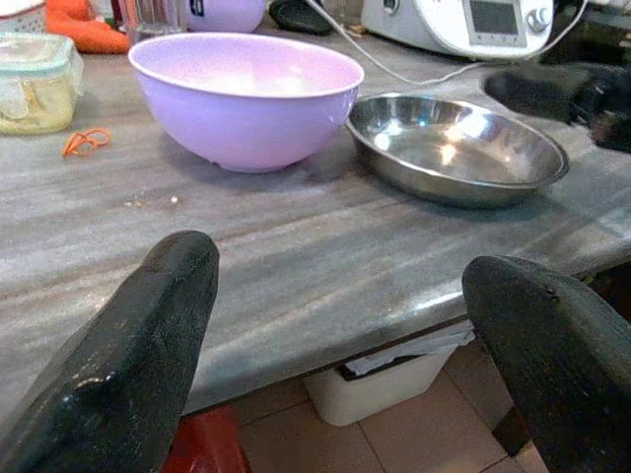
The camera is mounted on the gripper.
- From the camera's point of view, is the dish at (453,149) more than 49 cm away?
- No
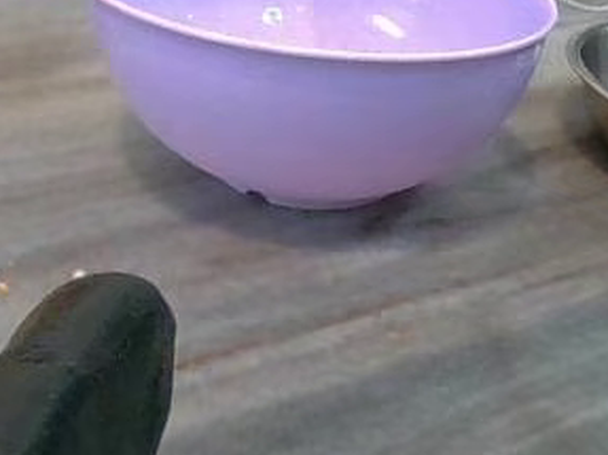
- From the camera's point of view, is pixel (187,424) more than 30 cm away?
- No
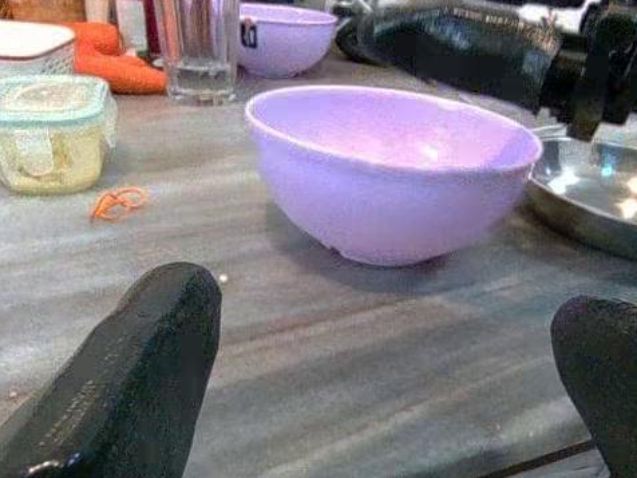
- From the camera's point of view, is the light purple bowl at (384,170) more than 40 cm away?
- No
